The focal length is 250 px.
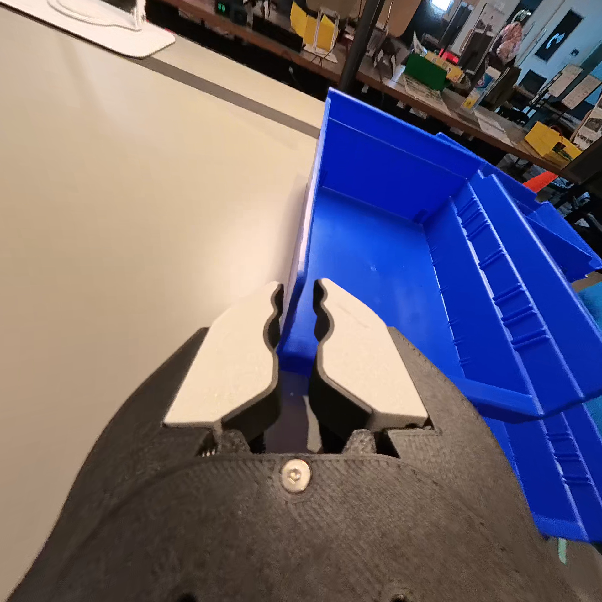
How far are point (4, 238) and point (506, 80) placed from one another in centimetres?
420.4

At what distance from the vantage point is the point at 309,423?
180 mm

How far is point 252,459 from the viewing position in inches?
2.06

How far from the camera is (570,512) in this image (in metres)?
0.290

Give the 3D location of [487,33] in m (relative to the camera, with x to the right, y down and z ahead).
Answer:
(1.849, -2.653, 2.501)

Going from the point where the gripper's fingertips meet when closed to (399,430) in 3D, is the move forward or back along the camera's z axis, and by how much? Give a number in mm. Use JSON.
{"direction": "back", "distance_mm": 83}

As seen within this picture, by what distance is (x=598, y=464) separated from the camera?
28.5 cm

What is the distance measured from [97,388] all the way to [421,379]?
178 millimetres

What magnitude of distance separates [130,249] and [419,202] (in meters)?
0.356

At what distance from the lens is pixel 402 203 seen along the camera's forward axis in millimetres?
361

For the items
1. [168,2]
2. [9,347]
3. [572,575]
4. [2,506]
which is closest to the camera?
[2,506]

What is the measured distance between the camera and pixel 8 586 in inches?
4.16

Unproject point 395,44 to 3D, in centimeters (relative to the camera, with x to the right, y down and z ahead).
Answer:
(54.4, -147.9, 145.7)

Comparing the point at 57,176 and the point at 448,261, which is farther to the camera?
the point at 448,261

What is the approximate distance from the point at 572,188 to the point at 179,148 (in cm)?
187.6

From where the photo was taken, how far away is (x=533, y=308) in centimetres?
20.8

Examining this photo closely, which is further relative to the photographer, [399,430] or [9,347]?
[9,347]

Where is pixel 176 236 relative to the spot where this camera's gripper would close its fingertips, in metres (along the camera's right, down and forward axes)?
(-0.112, -0.050, 0.086)

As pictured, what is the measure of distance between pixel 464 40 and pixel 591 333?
432.8 cm

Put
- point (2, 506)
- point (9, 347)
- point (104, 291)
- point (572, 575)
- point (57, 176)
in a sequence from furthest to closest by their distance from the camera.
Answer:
point (572, 575), point (57, 176), point (104, 291), point (9, 347), point (2, 506)

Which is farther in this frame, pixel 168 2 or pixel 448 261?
pixel 168 2

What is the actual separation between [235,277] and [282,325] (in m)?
0.100

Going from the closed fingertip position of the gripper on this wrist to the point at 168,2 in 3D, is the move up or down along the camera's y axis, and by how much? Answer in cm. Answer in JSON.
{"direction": "up", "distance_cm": 136.2}

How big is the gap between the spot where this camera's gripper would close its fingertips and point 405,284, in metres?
0.193

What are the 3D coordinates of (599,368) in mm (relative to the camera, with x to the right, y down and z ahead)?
(193, 44, 163)

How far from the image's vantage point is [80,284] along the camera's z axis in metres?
0.181

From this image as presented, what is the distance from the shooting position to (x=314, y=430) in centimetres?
17.8
